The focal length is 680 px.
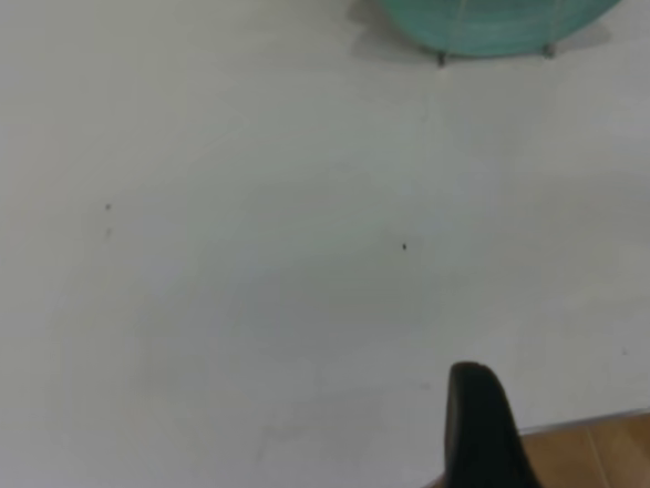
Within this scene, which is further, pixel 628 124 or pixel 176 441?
pixel 628 124

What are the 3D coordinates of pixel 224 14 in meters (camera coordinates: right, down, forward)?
(-0.083, -0.188, 0.567)

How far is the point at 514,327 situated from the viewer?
0.439 meters

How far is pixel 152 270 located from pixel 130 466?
0.131 meters

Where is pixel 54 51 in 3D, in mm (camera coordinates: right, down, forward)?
(-219, -156, 562)

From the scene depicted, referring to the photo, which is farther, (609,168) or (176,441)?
(609,168)

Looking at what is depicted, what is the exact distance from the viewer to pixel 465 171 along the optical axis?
0.490 m

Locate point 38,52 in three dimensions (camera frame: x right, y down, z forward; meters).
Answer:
(-0.232, -0.155, 0.563)

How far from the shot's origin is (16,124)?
534 millimetres

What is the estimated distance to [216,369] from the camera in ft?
1.448

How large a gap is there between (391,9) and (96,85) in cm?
23.7

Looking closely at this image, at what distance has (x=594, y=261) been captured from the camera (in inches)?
17.90

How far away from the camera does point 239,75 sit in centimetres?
54.0

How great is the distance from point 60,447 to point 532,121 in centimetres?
39.3

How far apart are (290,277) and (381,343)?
0.077 meters

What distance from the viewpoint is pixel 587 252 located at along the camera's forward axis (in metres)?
0.458

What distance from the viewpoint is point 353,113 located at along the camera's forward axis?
518 mm

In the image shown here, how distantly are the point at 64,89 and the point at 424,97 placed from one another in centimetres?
28.2

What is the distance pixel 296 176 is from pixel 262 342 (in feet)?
0.416

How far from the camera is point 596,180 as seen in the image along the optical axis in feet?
1.575

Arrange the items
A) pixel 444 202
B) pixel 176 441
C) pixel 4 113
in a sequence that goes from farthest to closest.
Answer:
pixel 4 113 > pixel 444 202 > pixel 176 441

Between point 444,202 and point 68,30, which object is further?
point 68,30

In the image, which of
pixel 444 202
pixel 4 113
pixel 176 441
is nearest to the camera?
pixel 176 441
